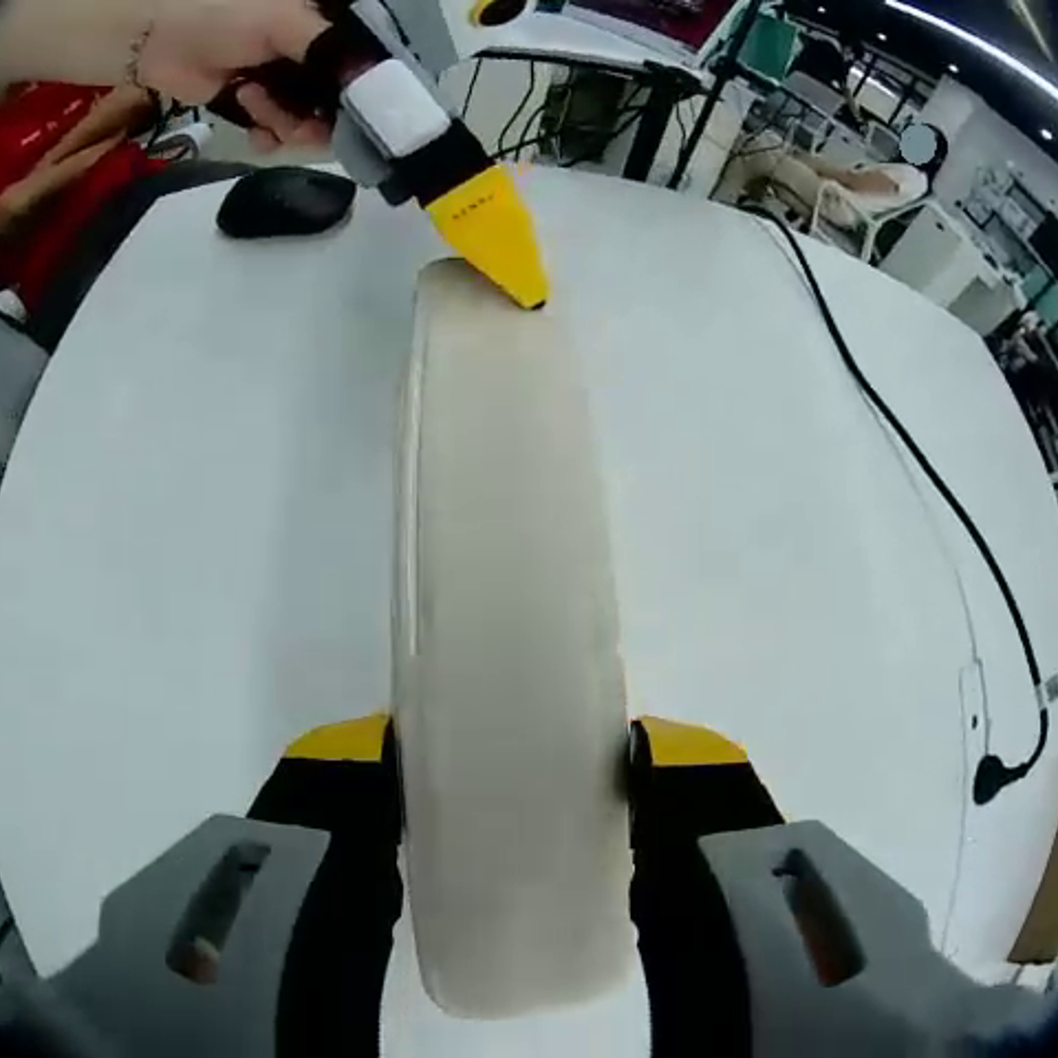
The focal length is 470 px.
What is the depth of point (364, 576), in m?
0.158
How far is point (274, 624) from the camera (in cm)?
14.6
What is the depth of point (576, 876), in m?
0.085
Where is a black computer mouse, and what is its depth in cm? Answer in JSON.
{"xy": [285, 203], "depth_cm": 21.7}
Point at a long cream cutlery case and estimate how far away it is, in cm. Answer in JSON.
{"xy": [510, 662], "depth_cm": 10.4}
